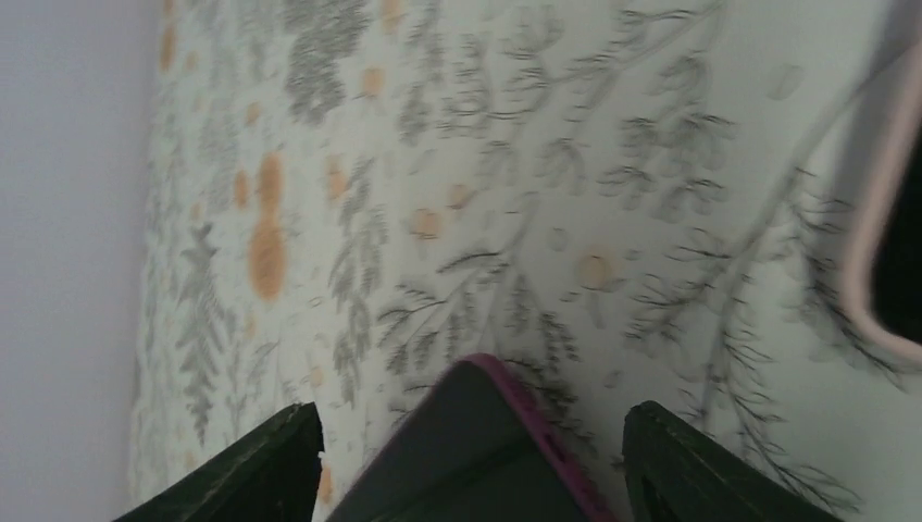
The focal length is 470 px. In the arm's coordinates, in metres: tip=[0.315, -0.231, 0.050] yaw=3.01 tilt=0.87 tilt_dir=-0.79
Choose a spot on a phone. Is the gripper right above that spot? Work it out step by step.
Phone: at (475, 462)
Going straight down, the gripper lands at: (581, 392)
Offset right in the picture ≈ -0.025 m
Offset up in the picture ≈ -0.020 m
Picture right, in the arm's axes = (cos(yaw), sin(yaw)) = (cos(3.01), sin(3.01)) = (-0.991, 0.131)
Picture up, in the arm's axes = (-sin(yaw), cos(yaw)) = (-0.131, -0.991)
Move = offset right × picture right + offset up × picture up = -0.025 × (-0.991, 0.131) + (-0.020) × (-0.131, -0.991) = (0.027, 0.017) m
New position = tip + move = (0.315, -0.231) + (0.027, 0.017) = (0.342, -0.214) m
Distance to move = √(0.027² + 0.017²) = 0.032 m
Lined up (within 0.02 m)? 0.032 ≥ 0.02, so no
